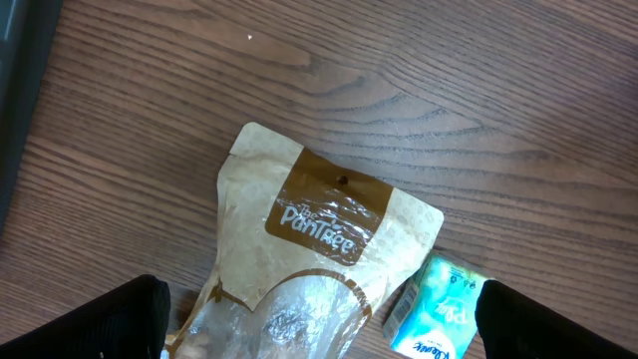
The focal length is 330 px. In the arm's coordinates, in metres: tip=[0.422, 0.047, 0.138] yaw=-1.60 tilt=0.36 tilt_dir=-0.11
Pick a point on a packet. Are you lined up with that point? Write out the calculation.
Packet: at (326, 235)
Spot straight below the gripper: (313, 213)
Offset right in the image ≈ 0.008 m
Offset up in the image ≈ -0.016 m
Image right, in the arm's axes = (cos(yaw), sin(yaw)) = (cos(-1.60), sin(-1.60)) = (-0.029, -1.000)
Image up, in the arm's axes = (-sin(yaw), cos(yaw)) = (1.000, -0.029)
Move = offset right * image right + offset up * image up = 0.008 * (-0.029, -1.000) + (-0.016) * (1.000, -0.029) = (-0.016, -0.008) m
New position = tip + move = (0.422, 0.047) + (-0.016, -0.008) = (0.406, 0.039) m
Distance to move = sqrt((-0.016)^2 + (-0.008)^2) = 0.018 m
Lined up (within 0.02 m)? 0.018 < 0.02, so yes
